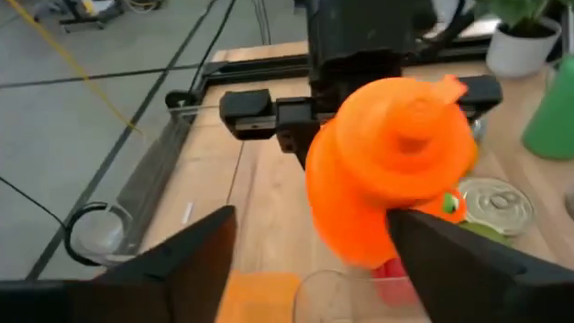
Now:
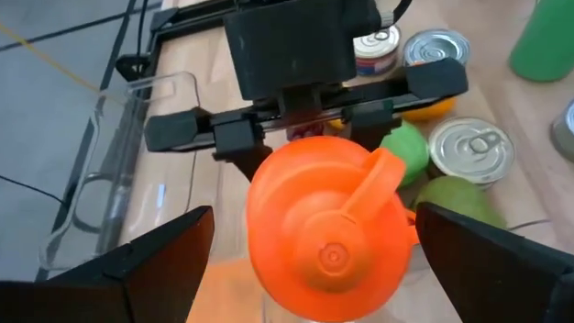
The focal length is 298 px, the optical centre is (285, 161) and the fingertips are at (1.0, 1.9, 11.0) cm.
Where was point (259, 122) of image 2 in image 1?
[316, 112]
